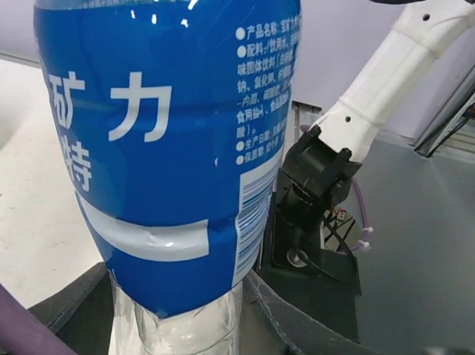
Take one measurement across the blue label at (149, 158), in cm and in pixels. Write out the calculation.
Real size ≈ 5.1 cm
Edges: (66, 164), (281, 151)
Size in pixels = sqrt((281 - 66)^2 + (164 - 151)^2) = 215 px
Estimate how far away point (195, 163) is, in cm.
8.3
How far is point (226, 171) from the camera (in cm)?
8.5
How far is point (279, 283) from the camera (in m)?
0.52
